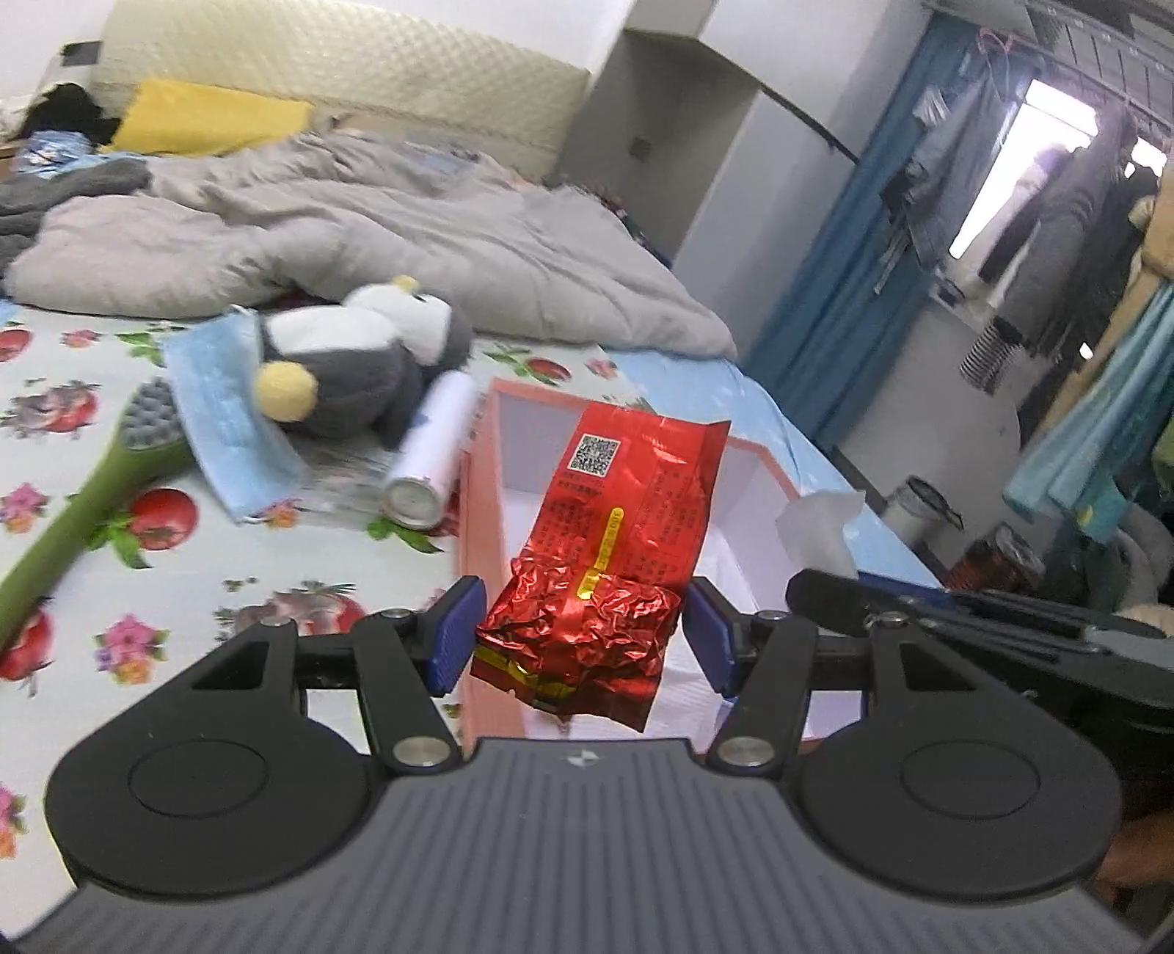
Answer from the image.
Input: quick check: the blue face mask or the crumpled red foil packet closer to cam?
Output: crumpled red foil packet
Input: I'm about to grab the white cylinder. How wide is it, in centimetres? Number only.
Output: 5.4
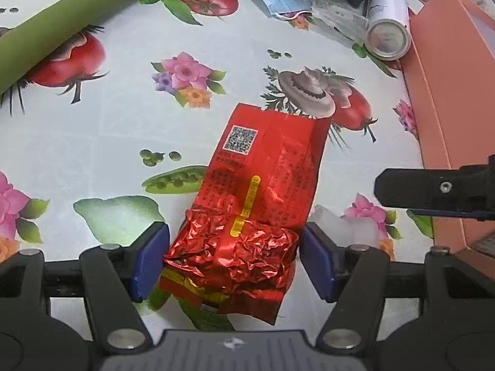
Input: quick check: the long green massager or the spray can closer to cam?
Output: long green massager
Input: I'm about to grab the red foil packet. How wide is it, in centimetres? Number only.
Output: 4.8
